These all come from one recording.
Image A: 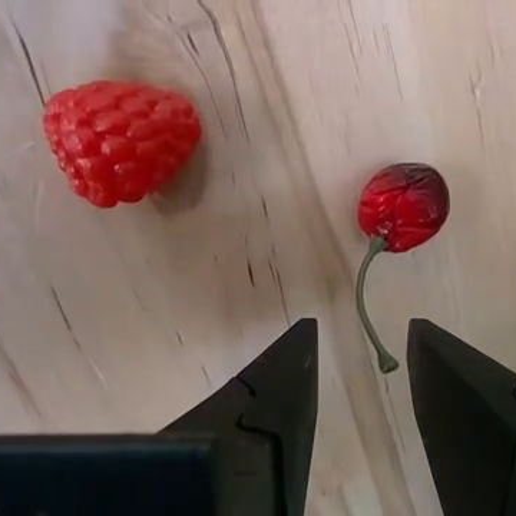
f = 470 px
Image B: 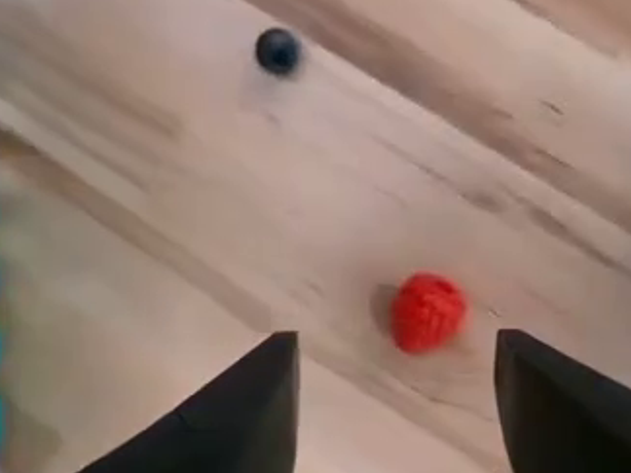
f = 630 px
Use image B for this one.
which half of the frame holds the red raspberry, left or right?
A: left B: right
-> B
